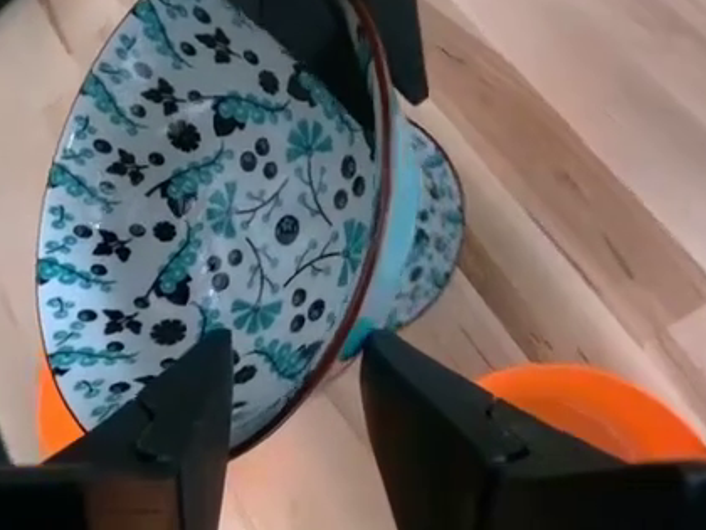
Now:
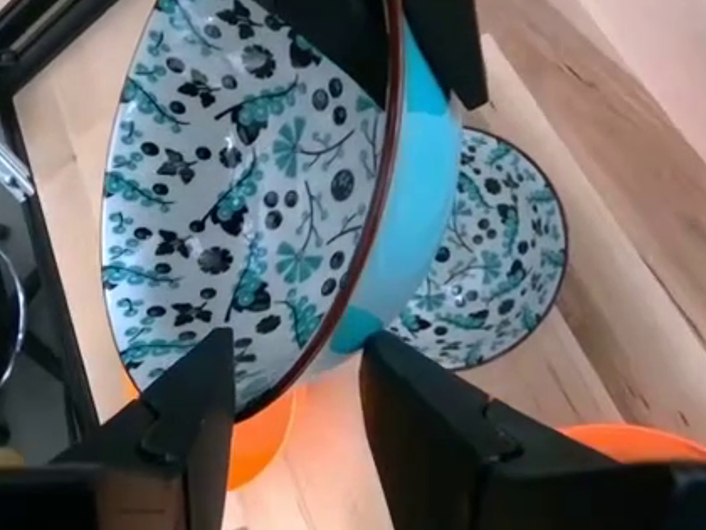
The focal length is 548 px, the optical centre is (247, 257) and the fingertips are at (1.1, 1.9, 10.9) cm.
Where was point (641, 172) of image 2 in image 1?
[513, 133]
